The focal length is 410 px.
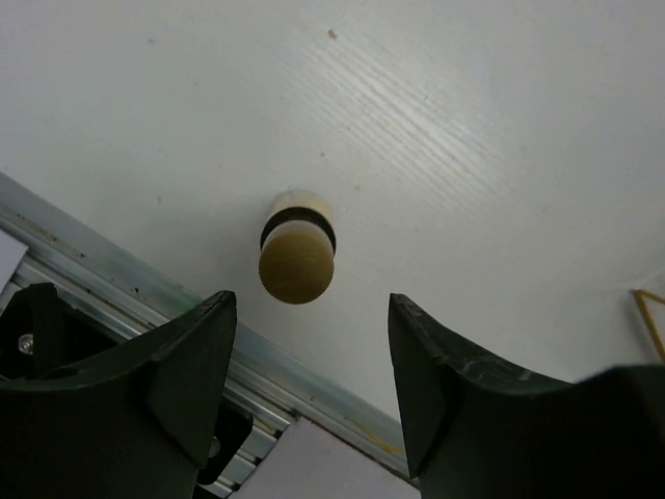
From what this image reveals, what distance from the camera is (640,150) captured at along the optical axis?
29.8cm

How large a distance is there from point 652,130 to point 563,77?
3.13 inches

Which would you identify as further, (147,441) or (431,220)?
(431,220)

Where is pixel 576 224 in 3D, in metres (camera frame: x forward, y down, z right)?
(0.306, -0.022, 0.191)

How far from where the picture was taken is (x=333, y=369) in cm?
31.9

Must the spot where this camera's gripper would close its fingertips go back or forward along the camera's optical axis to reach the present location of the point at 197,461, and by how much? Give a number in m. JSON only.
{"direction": "back", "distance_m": 0.040}

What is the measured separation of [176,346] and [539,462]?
7.4 centimetres

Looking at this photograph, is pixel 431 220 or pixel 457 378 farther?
pixel 431 220

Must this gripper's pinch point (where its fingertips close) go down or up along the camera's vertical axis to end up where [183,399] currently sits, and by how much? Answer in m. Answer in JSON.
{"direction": "down", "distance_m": 0.019}

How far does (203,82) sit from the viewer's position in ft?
0.900

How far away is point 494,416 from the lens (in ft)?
0.187

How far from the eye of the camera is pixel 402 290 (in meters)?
0.310

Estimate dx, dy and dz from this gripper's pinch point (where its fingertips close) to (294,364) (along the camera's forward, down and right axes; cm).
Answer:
(16.8, 6.9, -1.8)

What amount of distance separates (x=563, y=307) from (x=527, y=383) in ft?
0.970

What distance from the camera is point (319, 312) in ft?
1.015

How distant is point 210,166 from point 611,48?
0.293 m

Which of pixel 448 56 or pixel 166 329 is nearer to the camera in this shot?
pixel 166 329

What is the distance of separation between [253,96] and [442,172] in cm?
14.3

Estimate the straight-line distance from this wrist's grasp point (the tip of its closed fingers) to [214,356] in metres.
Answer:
0.040

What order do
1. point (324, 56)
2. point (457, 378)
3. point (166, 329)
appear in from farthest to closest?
point (324, 56)
point (166, 329)
point (457, 378)

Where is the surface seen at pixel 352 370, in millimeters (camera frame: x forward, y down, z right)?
(320, 92, 22)

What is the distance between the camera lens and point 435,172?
0.963 ft

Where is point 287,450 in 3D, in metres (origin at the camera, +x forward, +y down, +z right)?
(0.327, 0.159, -0.030)

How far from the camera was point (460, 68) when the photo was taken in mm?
280

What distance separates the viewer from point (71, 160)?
0.279 meters

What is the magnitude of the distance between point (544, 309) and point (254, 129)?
26.0 cm

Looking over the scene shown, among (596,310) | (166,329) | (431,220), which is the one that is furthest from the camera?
(596,310)
